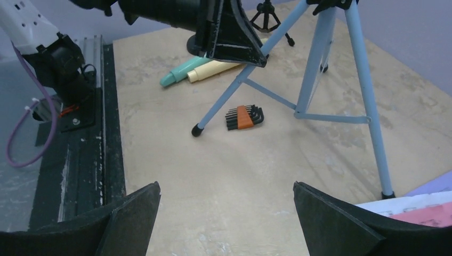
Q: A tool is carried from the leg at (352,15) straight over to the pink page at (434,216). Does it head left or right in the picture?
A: Right.
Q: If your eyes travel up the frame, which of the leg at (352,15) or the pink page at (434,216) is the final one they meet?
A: The leg.
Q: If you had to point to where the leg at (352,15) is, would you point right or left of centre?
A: Right.
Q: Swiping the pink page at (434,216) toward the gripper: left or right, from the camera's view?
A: Left.
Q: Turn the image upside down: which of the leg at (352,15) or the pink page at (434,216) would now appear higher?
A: The pink page.
